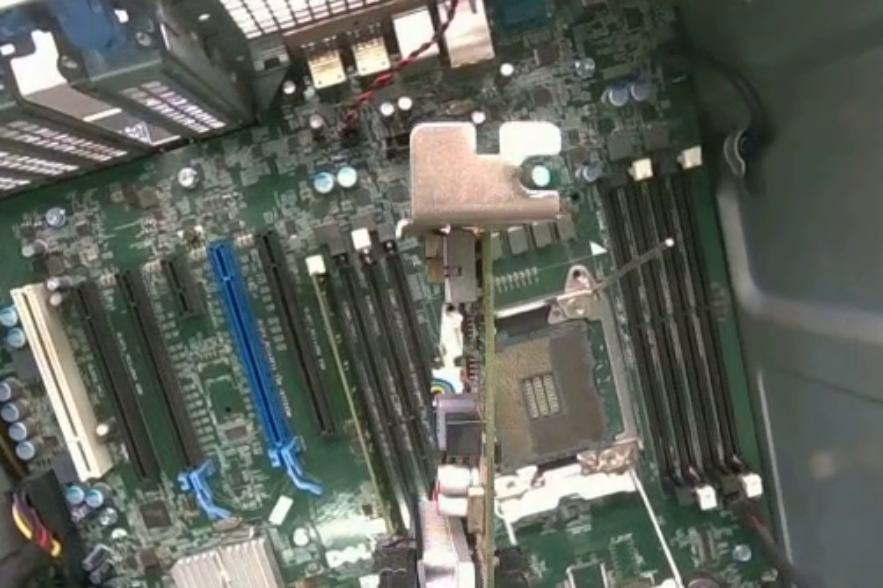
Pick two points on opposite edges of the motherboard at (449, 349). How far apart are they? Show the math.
Physical size ≈ 31.7 cm
Edges: (16, 442), (728, 291)
Apparent size = √((728 - 16)² + (442 - 291)²) = 728 px
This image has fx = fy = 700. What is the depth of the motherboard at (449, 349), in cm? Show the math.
Depth = focal length × physical size / apparent size = 700 × 31.7 / 728 = 30.5 cm
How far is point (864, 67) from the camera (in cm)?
19.0
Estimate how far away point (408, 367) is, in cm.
30.1
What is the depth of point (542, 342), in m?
0.300
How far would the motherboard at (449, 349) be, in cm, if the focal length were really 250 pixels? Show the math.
Depth = focal length × physical size / apparent size = 250 × 31.7 / 728 = 10.9 cm
